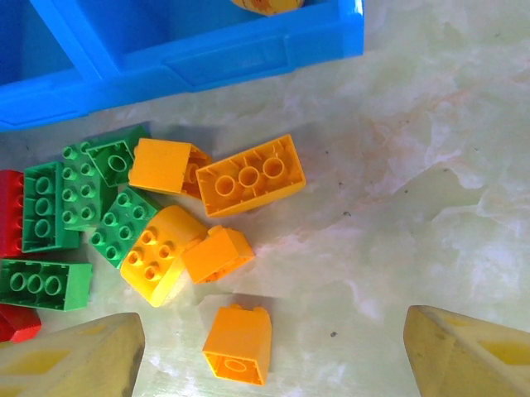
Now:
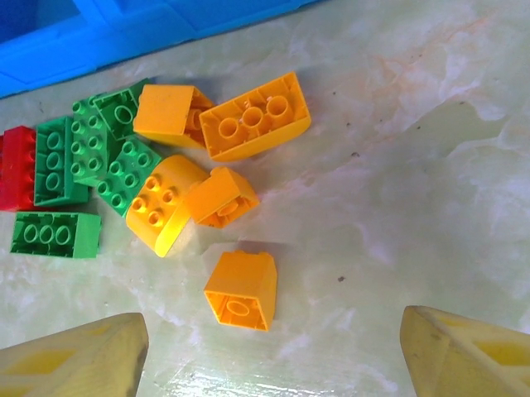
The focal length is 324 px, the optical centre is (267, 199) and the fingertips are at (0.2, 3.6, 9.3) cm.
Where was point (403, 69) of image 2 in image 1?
[392, 133]
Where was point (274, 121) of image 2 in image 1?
[270, 182]
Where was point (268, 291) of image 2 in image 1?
[264, 347]
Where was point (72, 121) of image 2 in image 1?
[63, 166]
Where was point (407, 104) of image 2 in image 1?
[395, 168]
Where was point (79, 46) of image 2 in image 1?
[72, 97]
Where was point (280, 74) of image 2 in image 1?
[275, 132]
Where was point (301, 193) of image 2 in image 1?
[294, 249]
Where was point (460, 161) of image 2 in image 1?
[444, 226]
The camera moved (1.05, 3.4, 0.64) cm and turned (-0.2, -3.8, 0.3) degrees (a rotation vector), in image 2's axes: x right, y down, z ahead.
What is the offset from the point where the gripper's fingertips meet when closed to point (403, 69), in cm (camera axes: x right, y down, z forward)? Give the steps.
In image 1: (392, 133)
Lens distortion: small
With the camera's turn undone = (392, 133) rotated by (0.2, 3.8, -0.3) degrees = (417, 129)
Disparity in y = 129 - 69 = 60 px
Pixels from centre = 129 - 199 = -70 px
Depth = (focal length · move down - pixels from centre · move ahead) / disparity = (324 · 3.4 - (-70) · 0.64) / 60 = (1101.6 - (-44.8)) / 60 = 1146.4 / 60 = 19.1 cm
Right of the camera = (x - centre x) · depth / focal length = (403 - 267) · 19.1 / 324 = 8.0 cm
Down from the camera = (y - centre y) · depth / focal length = (69 - 199) · 19.1 / 324 = -7.7 cm
Offset = (right, down, depth) - fingertips = (8.0, -7.7, 19.1) - (0.2, 3.6, 9.3) = (7.8, -11.3, 9.8) cm
Between the fingers? no
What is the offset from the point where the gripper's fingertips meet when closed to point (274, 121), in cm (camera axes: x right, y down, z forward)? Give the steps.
In image 1: (270, 182)
Lens distortion: small
With the camera's turn undone = (270, 182) rotated by (0.2, 3.8, -0.3) degrees = (291, 181)
Disparity in y = 181 - 121 = 60 px
Pixels from centre = 181 - 199 = -18 px
Depth = (focal length · move down - pixels from centre · move ahead) / disparity = (324 · 3.4 - (-18) · 0.64) / 60 = (1101.6 - (-11.52)) / 60 = 1113.12 / 60 = 18.6 cm
Right of the camera = (x - centre x) · depth / focal length = (274 - 267) · 18.6 / 324 = 0.4 cm
Down from the camera = (y - centre y) · depth / focal length = (121 - 199) · 18.6 / 324 = -4.5 cm
Offset = (right, down, depth) - fingertips = (0.4, -4.5, 18.6) - (0.2, 3.6, 9.3) = (0.2, -8.1, 9.3) cm
Between the fingers? no
